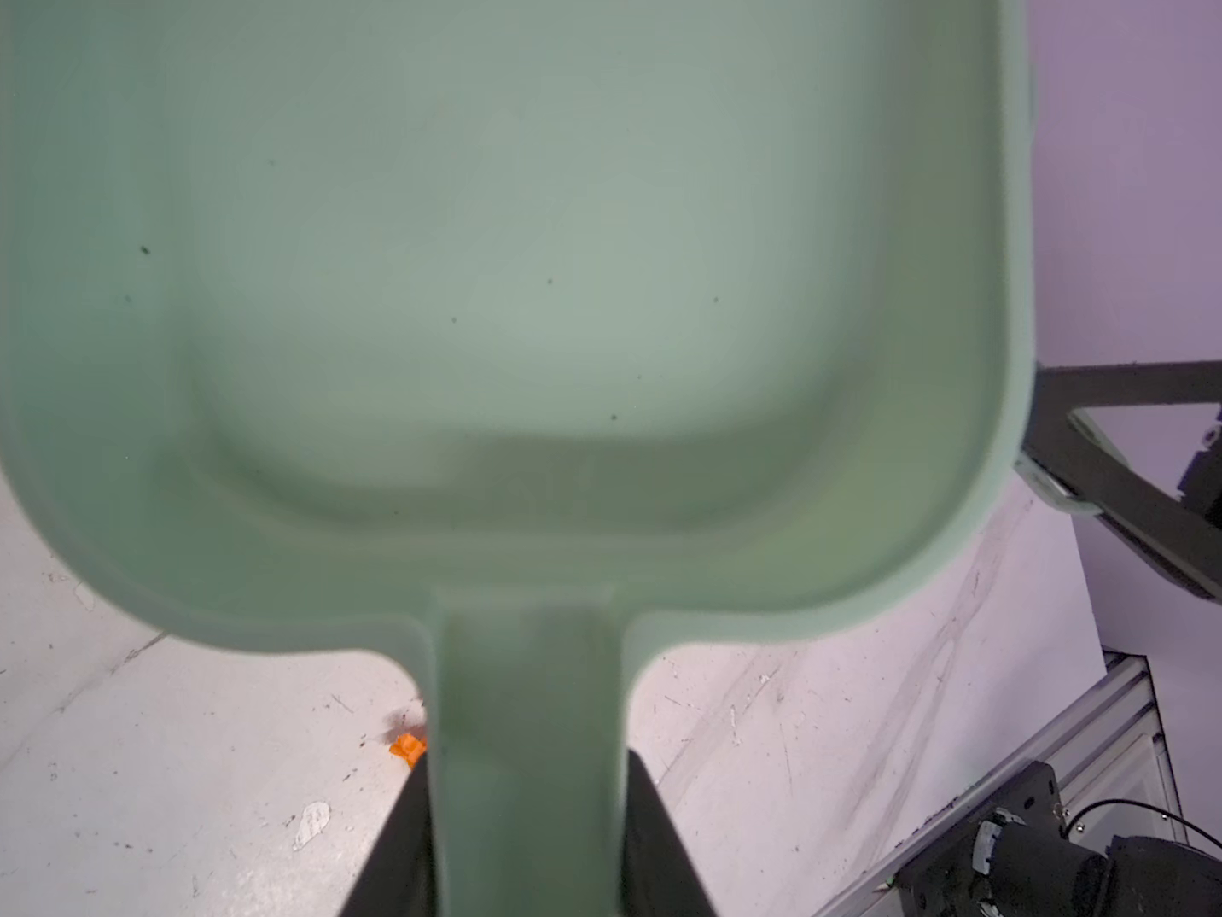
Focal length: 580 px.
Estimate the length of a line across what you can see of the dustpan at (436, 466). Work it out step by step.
Real size ≈ 12.9 cm
Edges: (1, 466), (1010, 466)
Size in pixels = 1010 - 1 = 1009 px
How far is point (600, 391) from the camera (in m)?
0.097
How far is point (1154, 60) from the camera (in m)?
0.505
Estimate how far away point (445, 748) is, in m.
0.073
